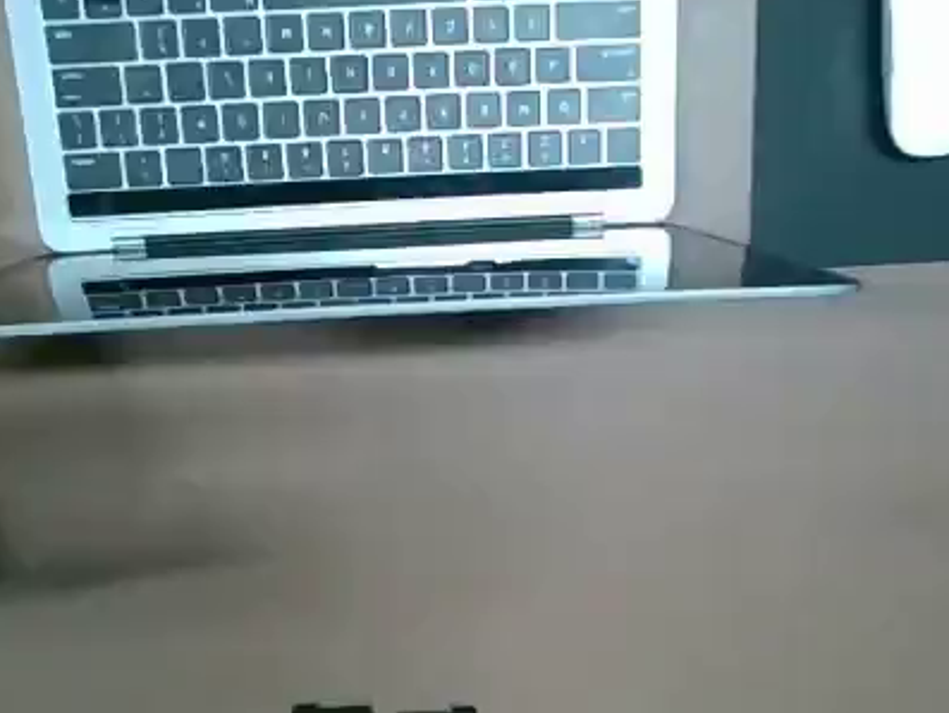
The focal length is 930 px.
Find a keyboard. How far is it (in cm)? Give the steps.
Location: (364, 82)
Opposite edges: (56, 97), (641, 65)
Apparent span = √((641 - 56)² + (97 - 65)²) = 586 px
Actual span ≈ 27.2 cm
Distance = focal length × actual span / apparent span = 930 × 27.2 / 586 = 43.2 cm
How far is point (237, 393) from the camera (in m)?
0.47
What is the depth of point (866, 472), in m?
0.50
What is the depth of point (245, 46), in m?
0.42
